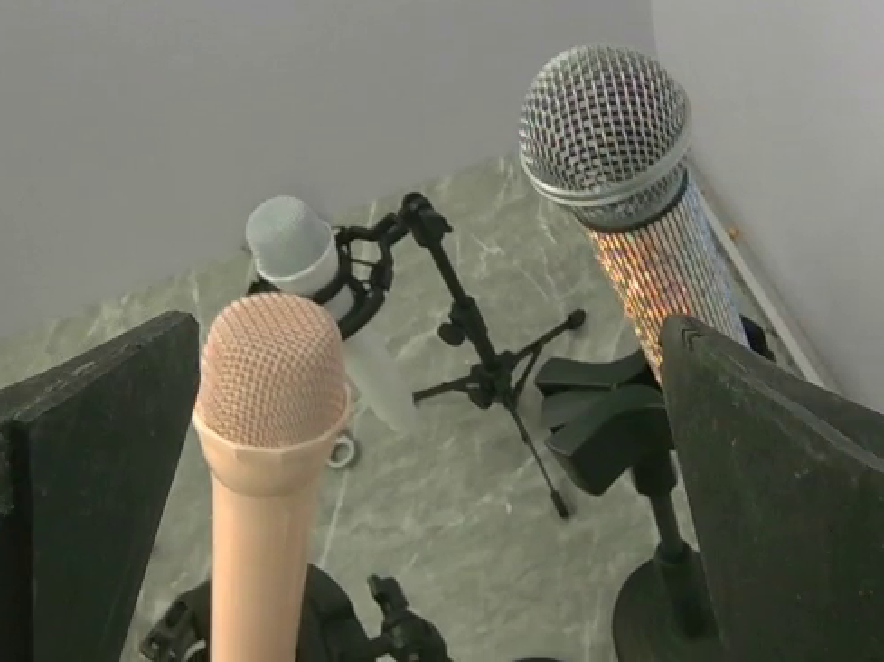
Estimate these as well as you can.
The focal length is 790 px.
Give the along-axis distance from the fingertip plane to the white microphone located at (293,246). 7.9 in more.
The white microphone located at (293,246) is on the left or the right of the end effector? Confirmed: left.
